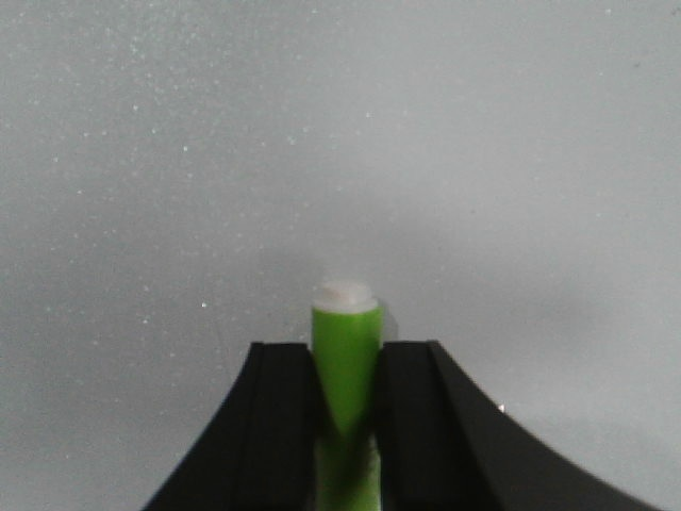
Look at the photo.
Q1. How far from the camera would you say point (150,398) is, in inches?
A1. 4.7 inches, roughly.

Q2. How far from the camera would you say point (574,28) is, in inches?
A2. 4.6 inches, roughly.

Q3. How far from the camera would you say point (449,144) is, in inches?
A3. 4.6 inches, roughly.

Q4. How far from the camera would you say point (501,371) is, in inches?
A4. 4.8 inches, roughly.

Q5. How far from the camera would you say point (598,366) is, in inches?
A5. 4.8 inches, roughly.

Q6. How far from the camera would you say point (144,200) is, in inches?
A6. 4.6 inches, roughly.

